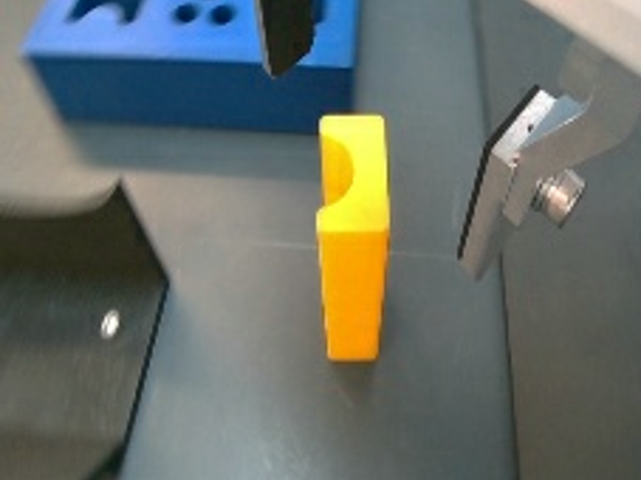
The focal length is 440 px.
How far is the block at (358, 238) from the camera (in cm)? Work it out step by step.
Real span ≈ 2.7 cm
Edges: (320, 238), (388, 238)
Span in pixels = 388 − 320 = 68 px
Distance = focal length × real span ÷ span in pixels = 440 × 2.7 ÷ 68 = 17.5 cm
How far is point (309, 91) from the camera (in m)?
0.305
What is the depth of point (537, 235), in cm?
25.9
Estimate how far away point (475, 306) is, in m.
0.270
